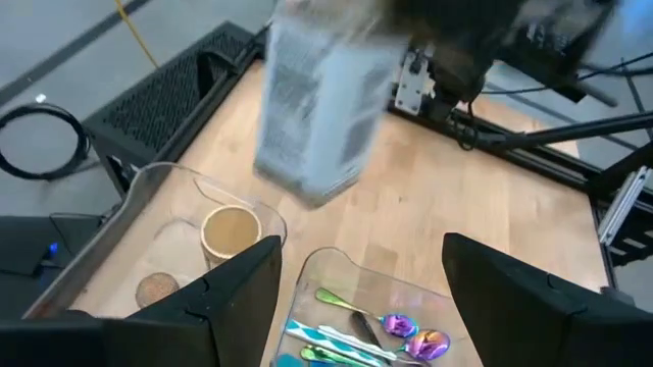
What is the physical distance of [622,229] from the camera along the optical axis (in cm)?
69.7

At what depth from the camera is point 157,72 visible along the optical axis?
0.91 meters

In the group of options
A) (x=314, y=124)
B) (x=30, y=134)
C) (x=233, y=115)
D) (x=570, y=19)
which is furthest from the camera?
(x=30, y=134)

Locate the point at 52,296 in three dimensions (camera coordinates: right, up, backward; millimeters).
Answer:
(-291, -115, -344)

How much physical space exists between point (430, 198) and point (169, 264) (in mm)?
403

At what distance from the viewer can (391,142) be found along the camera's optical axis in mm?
606

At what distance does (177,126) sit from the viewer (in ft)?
2.72

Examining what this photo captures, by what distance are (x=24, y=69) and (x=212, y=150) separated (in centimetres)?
162.7

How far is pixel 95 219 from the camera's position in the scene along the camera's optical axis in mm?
750

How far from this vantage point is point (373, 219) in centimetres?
50.7

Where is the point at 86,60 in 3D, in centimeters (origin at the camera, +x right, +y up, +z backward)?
(-118.8, 61.9, -159.8)

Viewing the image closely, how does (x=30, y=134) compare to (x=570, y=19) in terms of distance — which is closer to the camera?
(x=570, y=19)

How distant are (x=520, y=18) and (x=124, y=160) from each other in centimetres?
89.4

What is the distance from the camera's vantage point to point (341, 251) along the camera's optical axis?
466 millimetres

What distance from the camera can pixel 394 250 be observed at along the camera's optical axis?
487 mm

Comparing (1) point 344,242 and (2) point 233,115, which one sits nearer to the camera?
(1) point 344,242

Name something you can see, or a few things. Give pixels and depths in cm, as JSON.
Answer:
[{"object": "tan-lidded jar", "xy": [230, 229], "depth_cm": 32.5}]

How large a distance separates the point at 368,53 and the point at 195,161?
0.42 m
